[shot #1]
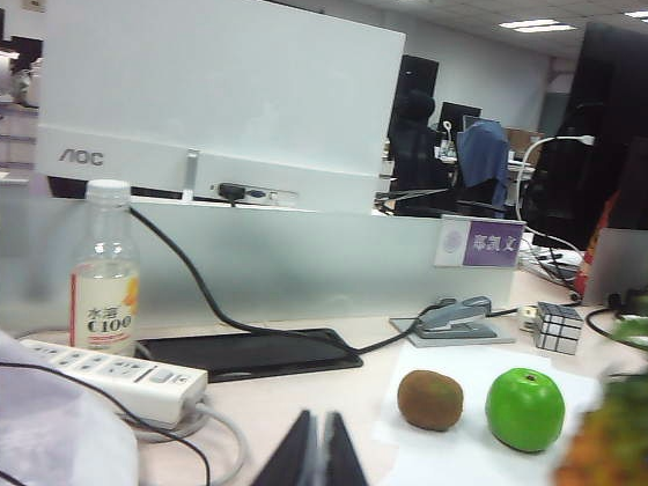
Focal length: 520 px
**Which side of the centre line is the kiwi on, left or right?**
Right

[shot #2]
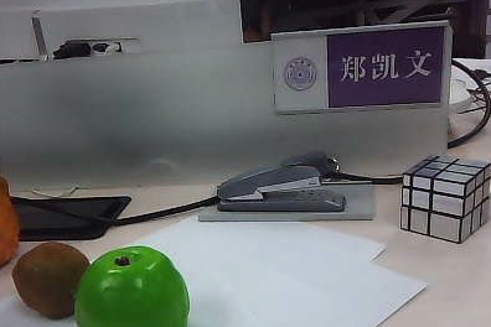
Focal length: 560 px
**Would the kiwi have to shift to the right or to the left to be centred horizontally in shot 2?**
Right

